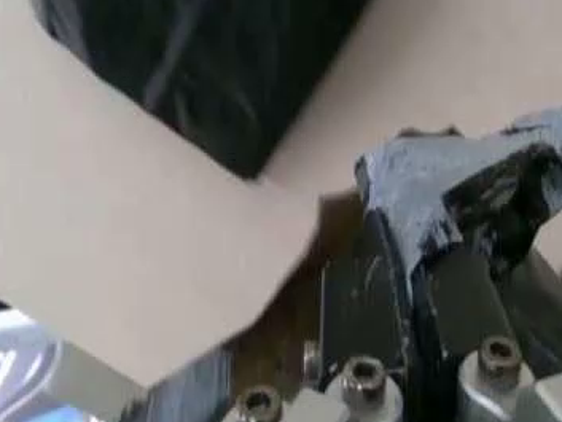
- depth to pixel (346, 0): 418 millimeters
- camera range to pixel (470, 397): 83 millimeters
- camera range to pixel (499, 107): 494 millimeters
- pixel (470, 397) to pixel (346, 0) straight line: 368 millimeters
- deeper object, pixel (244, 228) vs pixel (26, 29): Pixel (244, 228)
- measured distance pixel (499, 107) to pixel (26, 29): 476 millimeters
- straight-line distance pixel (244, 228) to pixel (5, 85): 279 millimeters
